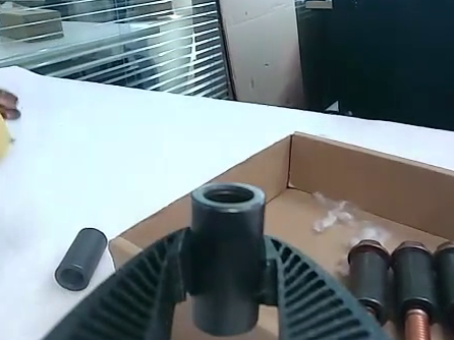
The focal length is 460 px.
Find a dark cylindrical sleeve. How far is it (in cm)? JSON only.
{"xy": [228, 219], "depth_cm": 10.8}
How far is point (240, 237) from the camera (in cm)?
11.0
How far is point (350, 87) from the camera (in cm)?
76.2
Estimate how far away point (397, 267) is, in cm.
22.3
